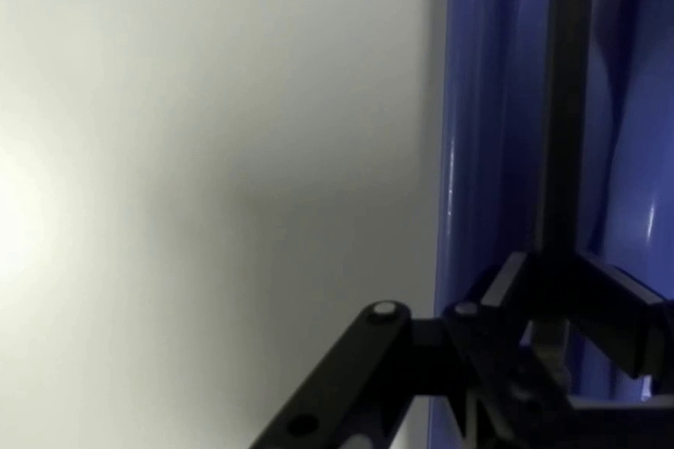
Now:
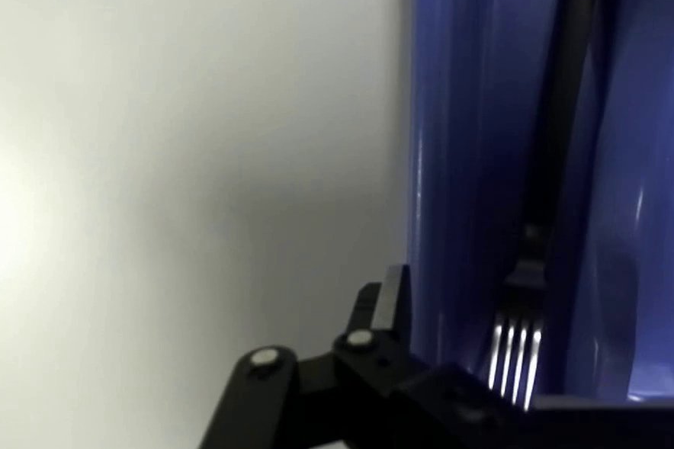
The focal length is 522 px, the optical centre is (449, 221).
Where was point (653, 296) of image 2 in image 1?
hidden
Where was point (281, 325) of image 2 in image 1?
[311, 329]
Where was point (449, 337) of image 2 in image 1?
hidden
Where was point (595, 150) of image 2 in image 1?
[609, 168]
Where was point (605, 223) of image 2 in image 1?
[619, 236]
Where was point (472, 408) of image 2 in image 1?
on the gripper
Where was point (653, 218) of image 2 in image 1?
[663, 230]
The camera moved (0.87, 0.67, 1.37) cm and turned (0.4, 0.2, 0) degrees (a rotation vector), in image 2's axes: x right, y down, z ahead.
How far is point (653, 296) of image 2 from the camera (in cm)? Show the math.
Same point in image 1: hidden, so can't triangulate
Depth by eye: about 21.4 cm
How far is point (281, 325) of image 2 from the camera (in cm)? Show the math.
Same point in image 1: (311, 329)
Lens distortion: small
With the camera's turn undone = (311, 329) rotated by (-0.4, -0.2, 0) degrees = (309, 333)
Shift in x = 309 - 281 = 28 px
Pixels from centre = 309 - 449 = -140 px
Depth = (focal length * move right - pixels from centre * move ahead) / shift = (522 * 0.87 - (-140) * 1.37) / 28 = (454.14 - (-191.8)) / 28 = 645.94 / 28 = 23.1 cm
